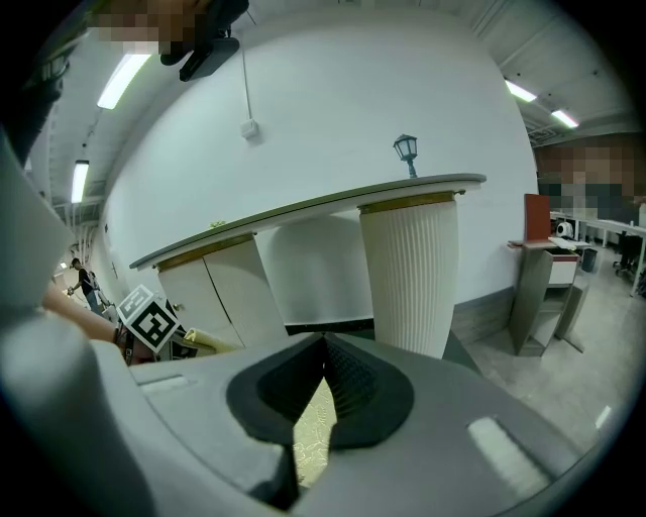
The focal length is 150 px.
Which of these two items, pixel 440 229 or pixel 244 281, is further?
pixel 244 281

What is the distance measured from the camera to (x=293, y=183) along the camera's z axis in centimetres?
71.3

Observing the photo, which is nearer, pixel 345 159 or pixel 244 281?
pixel 244 281

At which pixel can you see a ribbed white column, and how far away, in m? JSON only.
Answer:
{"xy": [409, 274], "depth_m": 0.334}

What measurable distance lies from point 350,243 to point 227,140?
93.8cm

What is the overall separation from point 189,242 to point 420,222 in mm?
507

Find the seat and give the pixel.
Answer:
[315, 425]

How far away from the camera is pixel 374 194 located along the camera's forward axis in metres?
0.247

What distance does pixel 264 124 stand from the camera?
63.3 centimetres

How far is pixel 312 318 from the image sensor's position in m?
0.923

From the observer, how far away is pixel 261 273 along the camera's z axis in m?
0.561

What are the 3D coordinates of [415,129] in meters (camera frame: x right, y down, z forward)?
(0.458, -0.641, 0.555)

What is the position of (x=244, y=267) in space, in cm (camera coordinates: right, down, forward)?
(-25.7, 2.9, 46.6)

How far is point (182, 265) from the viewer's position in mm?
328

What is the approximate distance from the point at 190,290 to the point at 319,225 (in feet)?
1.988

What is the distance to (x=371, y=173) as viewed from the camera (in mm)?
655

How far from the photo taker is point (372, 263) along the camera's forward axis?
41.7cm

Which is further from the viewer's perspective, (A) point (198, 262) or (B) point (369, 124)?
(B) point (369, 124)

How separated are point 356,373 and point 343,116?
0.919 m
